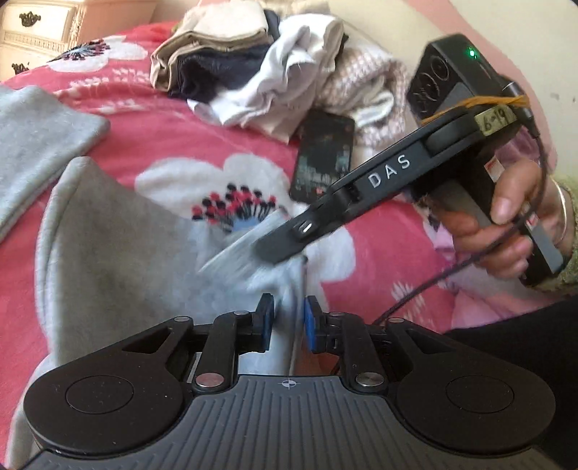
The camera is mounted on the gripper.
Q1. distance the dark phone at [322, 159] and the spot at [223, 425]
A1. 0.329 m.

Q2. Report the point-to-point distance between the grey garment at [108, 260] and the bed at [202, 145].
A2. 0.174 m.

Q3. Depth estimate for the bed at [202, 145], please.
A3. 0.275 m.

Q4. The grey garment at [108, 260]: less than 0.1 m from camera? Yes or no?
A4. No.

